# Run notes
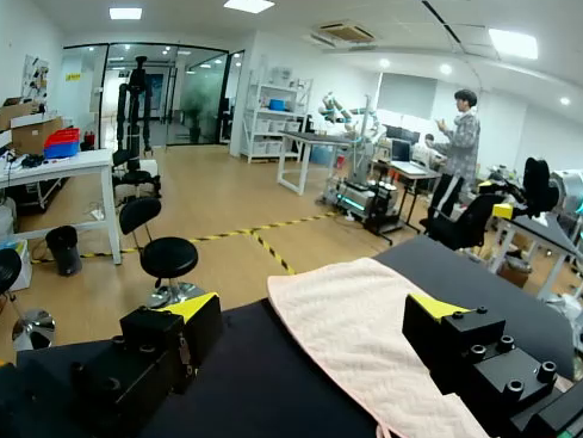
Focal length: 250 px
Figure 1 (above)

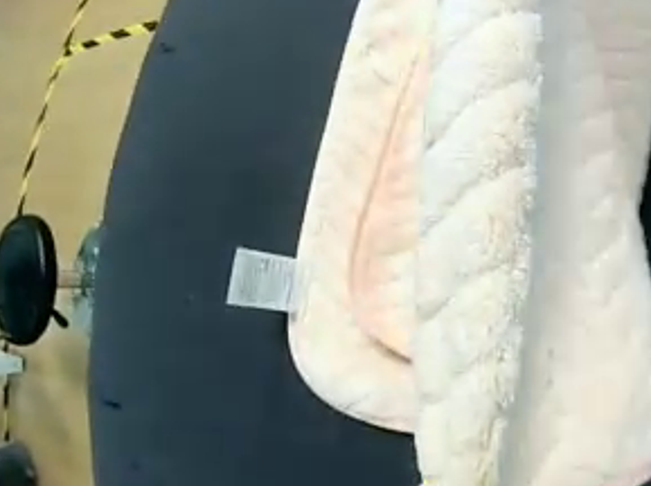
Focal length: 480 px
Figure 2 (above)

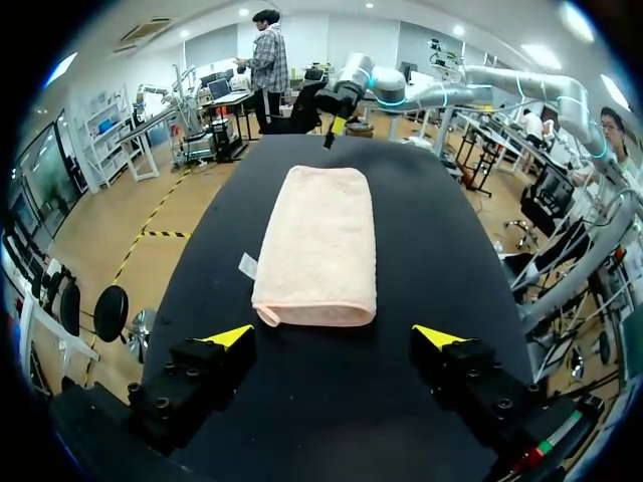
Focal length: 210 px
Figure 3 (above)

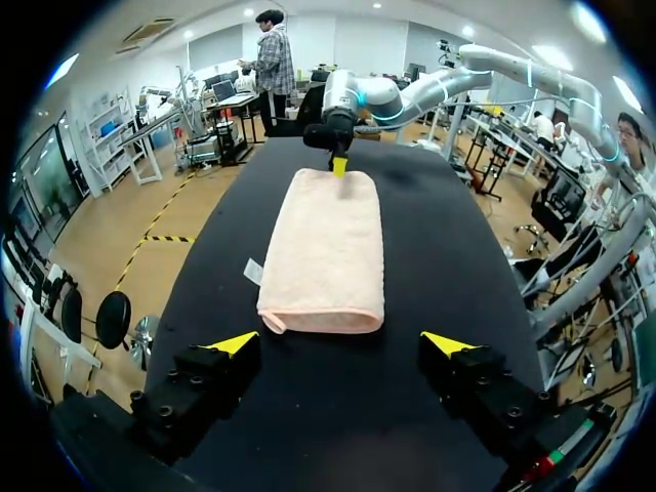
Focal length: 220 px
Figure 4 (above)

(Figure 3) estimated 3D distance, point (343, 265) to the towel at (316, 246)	0.05 m
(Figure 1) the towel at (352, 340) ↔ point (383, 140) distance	2.81 m
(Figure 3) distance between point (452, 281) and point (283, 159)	0.53 m
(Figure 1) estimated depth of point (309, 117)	3.94 m
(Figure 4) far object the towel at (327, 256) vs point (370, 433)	the towel at (327, 256)
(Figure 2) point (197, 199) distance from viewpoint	0.31 m
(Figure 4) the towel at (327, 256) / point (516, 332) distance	0.37 m
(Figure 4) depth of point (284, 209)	0.38 m
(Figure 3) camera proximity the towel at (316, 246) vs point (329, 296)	point (329, 296)
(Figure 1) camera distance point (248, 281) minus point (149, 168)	-0.77 m
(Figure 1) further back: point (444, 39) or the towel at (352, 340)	point (444, 39)
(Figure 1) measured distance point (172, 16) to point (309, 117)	2.79 m
